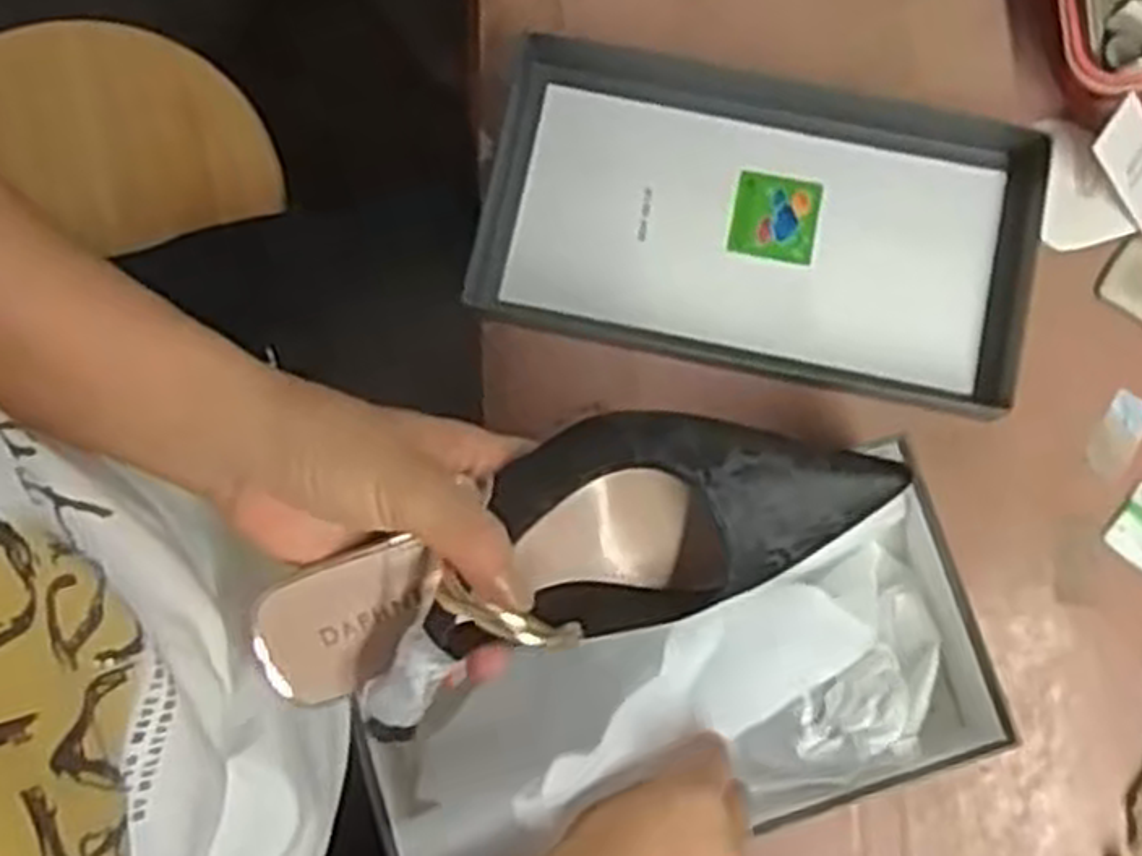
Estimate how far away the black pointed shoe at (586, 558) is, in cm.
44.7
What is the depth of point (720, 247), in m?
0.674
